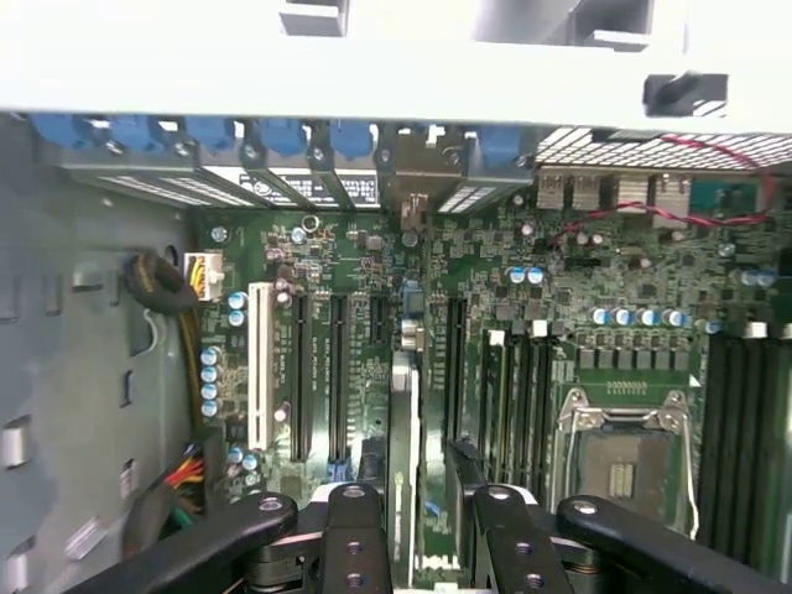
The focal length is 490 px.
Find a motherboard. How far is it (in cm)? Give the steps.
Location: (551, 340)
Opposite edges: (203, 407), (709, 363)
Size in pixels = √((709 - 203)² + (407 - 363)²) = 508 px
Real size ≈ 27.4 cm
Depth = focal length · real size / size in pixels = 490 · 27.4 / 508 = 26.4 cm
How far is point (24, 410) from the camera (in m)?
0.145
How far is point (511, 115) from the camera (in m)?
0.106
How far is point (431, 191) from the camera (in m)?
0.176
